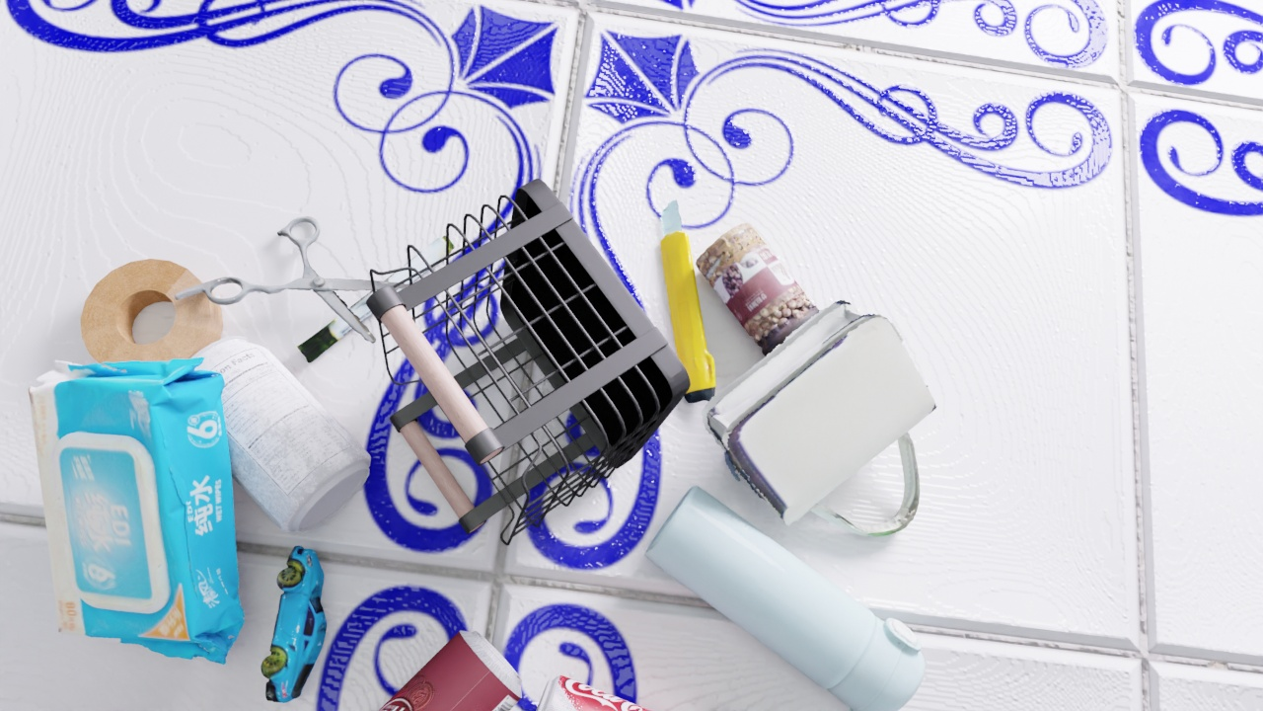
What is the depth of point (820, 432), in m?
0.65
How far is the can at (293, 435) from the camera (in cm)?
65.2
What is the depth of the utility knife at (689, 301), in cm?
73.3
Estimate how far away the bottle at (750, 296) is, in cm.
72.1
